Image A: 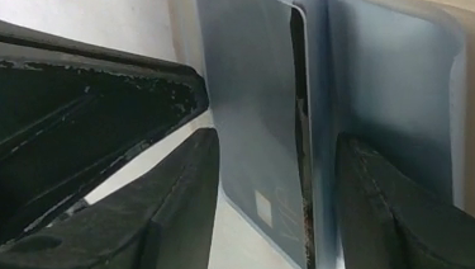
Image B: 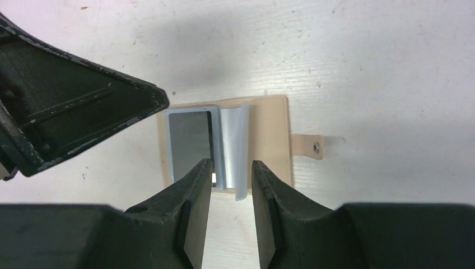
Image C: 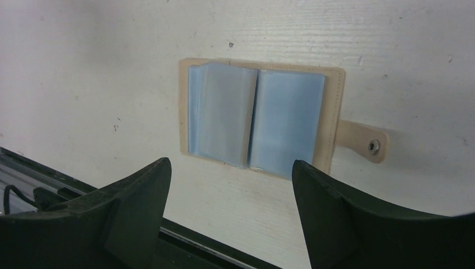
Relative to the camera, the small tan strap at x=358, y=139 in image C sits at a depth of 18.3 centimeters.
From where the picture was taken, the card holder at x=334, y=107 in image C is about 20.0 centimeters away.
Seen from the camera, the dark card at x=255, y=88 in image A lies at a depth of 16.3 centimeters.
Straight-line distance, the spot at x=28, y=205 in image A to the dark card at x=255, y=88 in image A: 8.0 centimeters.
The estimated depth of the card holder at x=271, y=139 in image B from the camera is 25.8 centimeters.
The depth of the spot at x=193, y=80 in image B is 28.3 centimeters.
